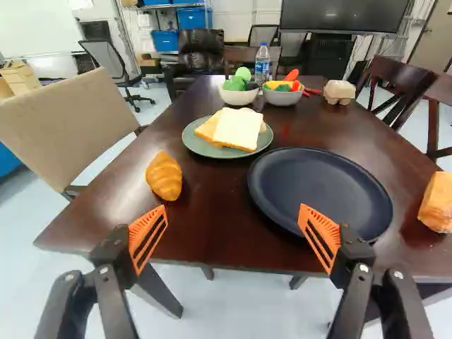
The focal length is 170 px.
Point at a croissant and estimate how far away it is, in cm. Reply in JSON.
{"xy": [164, 172], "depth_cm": 31.4}
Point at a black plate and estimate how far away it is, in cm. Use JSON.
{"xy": [291, 176], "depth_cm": 35.9}
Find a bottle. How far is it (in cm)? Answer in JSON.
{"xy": [263, 56], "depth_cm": 70.1}
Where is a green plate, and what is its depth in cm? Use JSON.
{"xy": [193, 143], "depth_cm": 45.8}
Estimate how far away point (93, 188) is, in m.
0.34
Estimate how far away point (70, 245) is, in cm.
24.8
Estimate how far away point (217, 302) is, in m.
0.78
